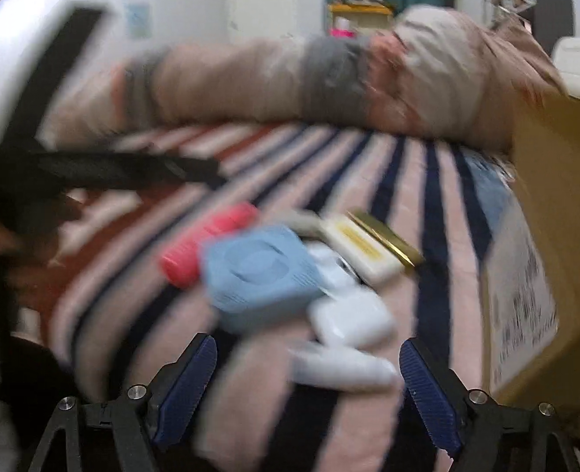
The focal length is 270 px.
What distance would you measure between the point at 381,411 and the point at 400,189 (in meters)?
0.289

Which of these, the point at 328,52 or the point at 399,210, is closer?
the point at 399,210

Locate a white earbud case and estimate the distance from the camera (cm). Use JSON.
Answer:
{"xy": [352, 321], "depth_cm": 16.4}

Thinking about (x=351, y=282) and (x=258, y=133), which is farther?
(x=258, y=133)

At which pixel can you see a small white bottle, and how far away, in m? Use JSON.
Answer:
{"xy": [345, 370], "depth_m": 0.133}

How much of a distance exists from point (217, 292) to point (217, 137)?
49.3 cm

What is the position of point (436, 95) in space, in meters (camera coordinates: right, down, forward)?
(0.294, -0.301, 0.449)

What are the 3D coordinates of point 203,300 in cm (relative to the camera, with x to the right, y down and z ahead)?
(-6.9, 5.0, 20.4)

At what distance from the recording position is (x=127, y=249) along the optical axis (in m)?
0.263

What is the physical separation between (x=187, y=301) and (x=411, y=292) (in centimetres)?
18.3

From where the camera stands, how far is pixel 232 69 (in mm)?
559

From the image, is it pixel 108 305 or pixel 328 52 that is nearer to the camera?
pixel 108 305

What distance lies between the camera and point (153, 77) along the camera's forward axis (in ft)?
1.985

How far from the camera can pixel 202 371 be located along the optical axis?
0.093 metres

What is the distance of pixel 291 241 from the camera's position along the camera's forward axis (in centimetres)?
21.9

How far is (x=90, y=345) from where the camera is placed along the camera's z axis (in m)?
0.167

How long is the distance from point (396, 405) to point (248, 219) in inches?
8.57

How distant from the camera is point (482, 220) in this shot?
0.281 meters

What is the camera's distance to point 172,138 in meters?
0.608
